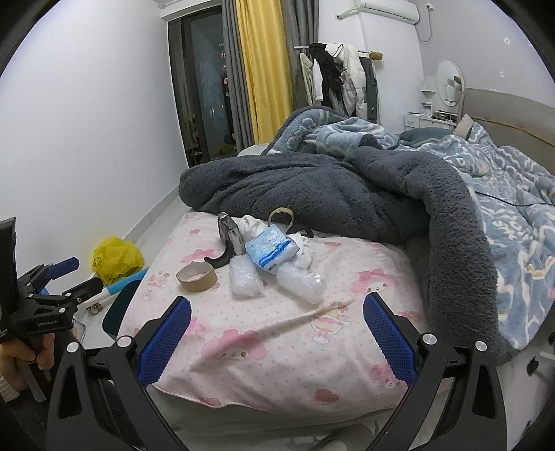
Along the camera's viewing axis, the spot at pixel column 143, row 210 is 151.4 centimeters out.
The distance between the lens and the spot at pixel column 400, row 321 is 8.0 centimeters.
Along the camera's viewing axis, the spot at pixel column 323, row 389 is 18.2 centimeters out.
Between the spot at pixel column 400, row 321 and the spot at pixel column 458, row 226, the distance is 14.3 centimeters.
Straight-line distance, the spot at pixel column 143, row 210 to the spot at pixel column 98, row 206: 51.0 centimeters.
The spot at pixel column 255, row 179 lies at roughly 46.7 centimeters from the camera.
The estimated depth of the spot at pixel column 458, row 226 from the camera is 14.8 centimeters.
